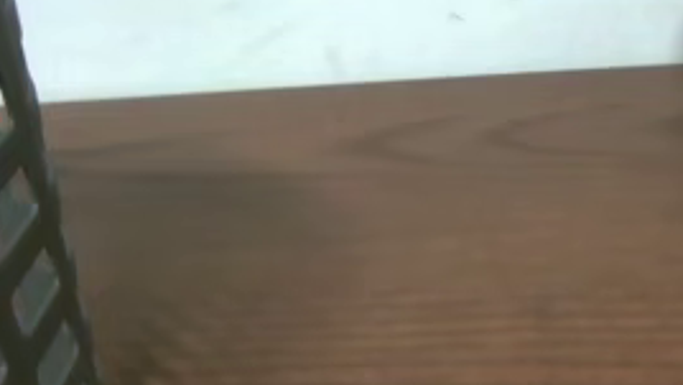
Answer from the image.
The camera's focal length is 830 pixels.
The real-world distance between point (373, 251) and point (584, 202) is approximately 11.5 centimetres.
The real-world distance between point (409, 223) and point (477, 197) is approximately 4.2 centimetres.
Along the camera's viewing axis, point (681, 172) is 44.4 centimetres out.
